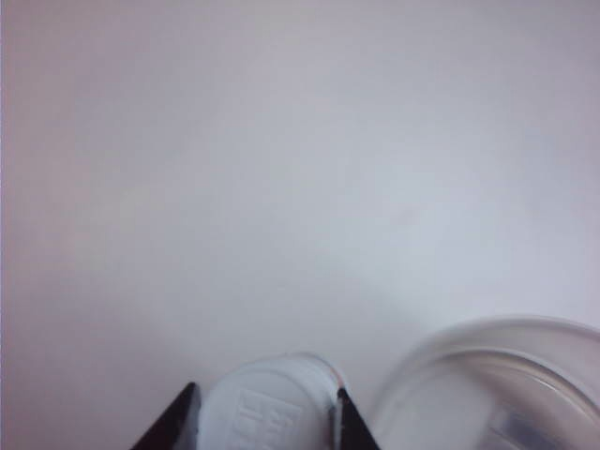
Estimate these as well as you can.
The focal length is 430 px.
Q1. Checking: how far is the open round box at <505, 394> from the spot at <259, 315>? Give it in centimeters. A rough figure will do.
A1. 14 cm

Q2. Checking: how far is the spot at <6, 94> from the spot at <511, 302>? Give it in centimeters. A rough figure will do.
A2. 42 cm

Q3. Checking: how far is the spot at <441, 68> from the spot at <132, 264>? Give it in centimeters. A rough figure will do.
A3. 26 cm

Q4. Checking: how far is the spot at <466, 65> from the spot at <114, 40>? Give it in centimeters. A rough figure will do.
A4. 29 cm

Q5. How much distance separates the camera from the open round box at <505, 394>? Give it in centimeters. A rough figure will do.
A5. 23 cm

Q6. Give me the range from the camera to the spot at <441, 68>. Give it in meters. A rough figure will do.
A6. 0.31 m

